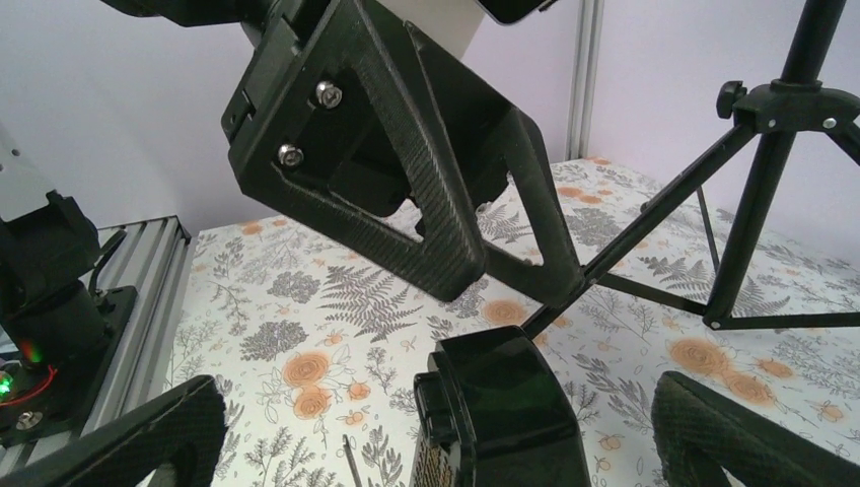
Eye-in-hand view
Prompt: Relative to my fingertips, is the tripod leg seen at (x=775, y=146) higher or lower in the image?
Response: The tripod leg seen at (x=775, y=146) is higher in the image.

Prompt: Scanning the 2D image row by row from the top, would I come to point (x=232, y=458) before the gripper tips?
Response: No.

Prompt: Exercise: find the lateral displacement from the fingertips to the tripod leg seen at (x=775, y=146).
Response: Compared with the fingertips, the tripod leg seen at (x=775, y=146) sits off to the side by 22.2 cm right.

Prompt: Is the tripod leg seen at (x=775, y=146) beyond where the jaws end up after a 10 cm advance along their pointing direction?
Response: yes

